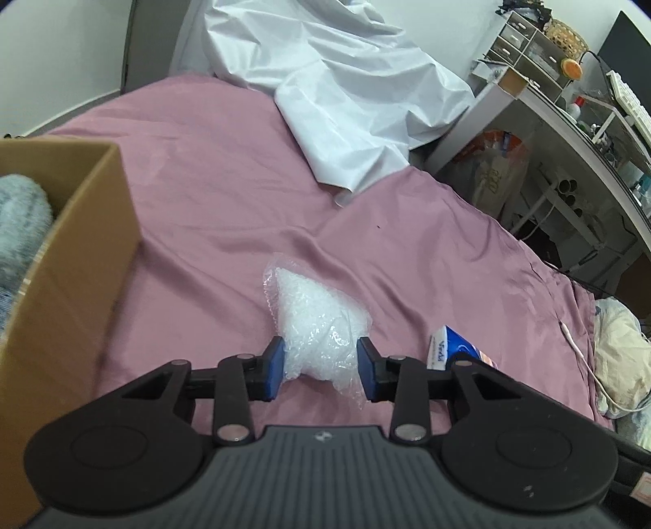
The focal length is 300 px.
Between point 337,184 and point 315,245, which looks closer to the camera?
point 315,245

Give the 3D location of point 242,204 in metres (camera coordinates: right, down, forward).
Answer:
(-0.072, -0.061, 0.265)

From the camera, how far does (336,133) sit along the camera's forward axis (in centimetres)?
39.2

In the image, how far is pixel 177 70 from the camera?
1.800ft

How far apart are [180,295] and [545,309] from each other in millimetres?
456

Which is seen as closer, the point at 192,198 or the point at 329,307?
the point at 329,307

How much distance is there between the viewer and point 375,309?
24.0 cm

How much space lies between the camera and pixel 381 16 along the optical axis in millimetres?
555

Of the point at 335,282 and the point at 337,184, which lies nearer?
the point at 335,282

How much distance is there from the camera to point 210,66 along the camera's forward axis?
1.567ft

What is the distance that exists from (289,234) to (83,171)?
17.0 cm

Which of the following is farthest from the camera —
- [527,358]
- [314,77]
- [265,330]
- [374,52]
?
[374,52]

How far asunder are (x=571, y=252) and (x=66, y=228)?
3.806 ft

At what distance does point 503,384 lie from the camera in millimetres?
76

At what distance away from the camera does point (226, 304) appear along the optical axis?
0.198 m

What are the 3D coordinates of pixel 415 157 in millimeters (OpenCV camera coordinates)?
(181, -222, 540)

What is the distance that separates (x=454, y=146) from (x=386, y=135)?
0.153 metres

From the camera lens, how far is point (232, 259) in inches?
8.82

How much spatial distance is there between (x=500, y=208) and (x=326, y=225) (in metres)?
0.672

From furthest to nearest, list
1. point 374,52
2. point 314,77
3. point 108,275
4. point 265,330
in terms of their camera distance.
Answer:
point 374,52 → point 314,77 → point 265,330 → point 108,275

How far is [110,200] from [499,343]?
13.51 inches

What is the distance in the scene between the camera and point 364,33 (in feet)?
1.852

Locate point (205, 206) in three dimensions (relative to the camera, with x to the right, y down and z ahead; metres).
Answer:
(-0.103, -0.057, 0.249)
